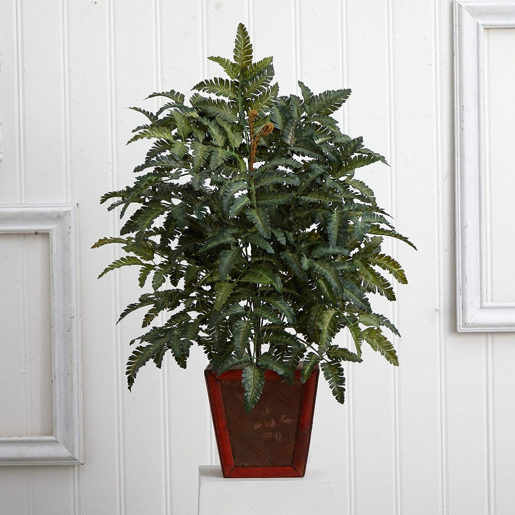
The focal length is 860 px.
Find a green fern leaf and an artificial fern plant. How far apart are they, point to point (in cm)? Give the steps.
Green fern leaf: at (327, 328), depth ≈ 165.4 cm
Artificial fern plant: at (254, 230), depth ≈ 168.7 cm
Difference in the image plane ≈ 23.5 cm
Depth difference = 168.7 − 165.4 = 3.3 cm
Distance = √(difference in the image plane² + depth difference²) = √(23.5² + 3.3²) = 23.7 cm
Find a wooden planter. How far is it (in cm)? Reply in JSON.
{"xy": [262, 425], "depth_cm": 173.8}
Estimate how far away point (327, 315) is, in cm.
167.2
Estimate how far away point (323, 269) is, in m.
1.655
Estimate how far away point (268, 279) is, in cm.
165.4
